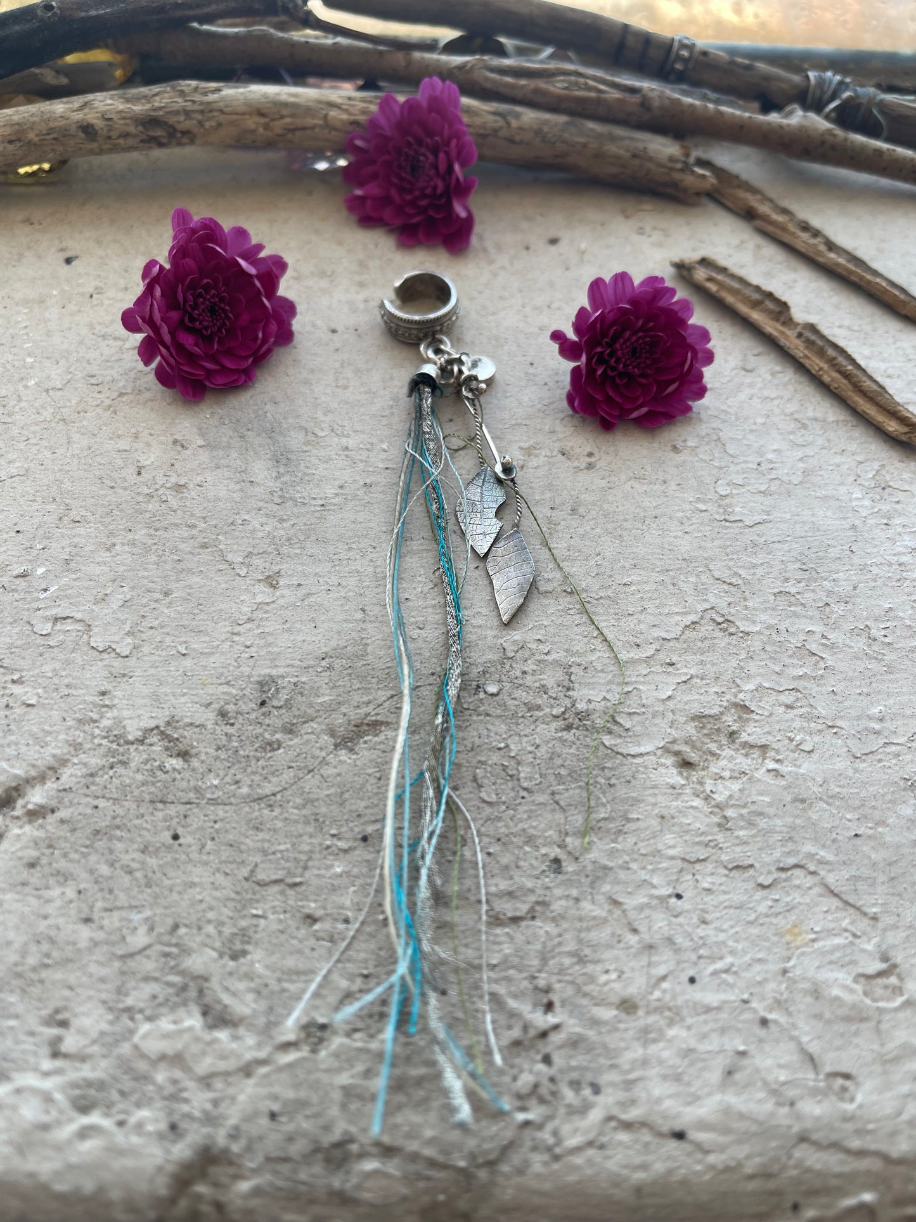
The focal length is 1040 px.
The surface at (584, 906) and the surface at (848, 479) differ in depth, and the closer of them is the surface at (584, 906).
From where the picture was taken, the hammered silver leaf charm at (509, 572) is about 19 centimeters away.
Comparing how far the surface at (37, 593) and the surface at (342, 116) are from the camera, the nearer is the surface at (37, 593).
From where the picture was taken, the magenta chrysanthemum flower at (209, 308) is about 20 centimeters away.
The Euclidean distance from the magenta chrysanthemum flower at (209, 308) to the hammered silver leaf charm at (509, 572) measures 8 centimeters.
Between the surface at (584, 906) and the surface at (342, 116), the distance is 19 centimeters.
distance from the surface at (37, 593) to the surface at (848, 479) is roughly 15 centimeters
